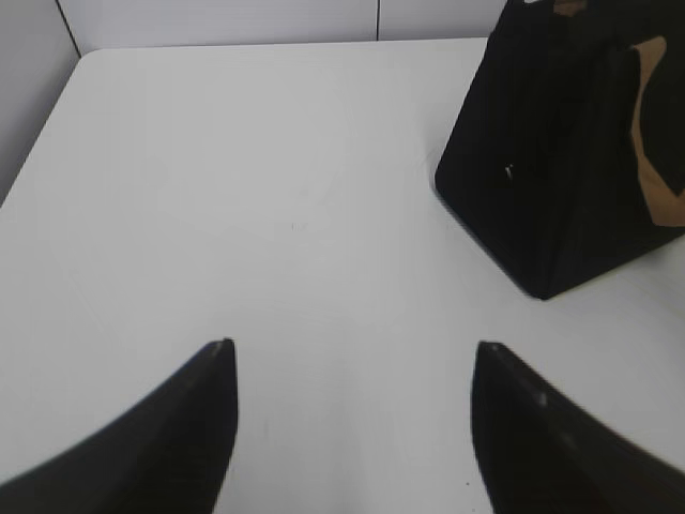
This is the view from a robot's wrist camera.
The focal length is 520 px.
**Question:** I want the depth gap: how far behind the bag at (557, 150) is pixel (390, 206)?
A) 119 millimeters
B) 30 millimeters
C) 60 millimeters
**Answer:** A) 119 millimeters

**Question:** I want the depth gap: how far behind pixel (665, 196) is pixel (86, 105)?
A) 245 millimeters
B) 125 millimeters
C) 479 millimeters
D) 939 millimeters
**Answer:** A) 245 millimeters

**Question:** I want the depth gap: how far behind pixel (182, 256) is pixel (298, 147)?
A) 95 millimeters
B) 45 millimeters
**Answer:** A) 95 millimeters

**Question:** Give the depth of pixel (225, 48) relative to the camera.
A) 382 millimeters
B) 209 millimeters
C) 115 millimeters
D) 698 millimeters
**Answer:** D) 698 millimeters

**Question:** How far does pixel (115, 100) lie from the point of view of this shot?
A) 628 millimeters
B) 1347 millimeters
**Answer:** A) 628 millimeters

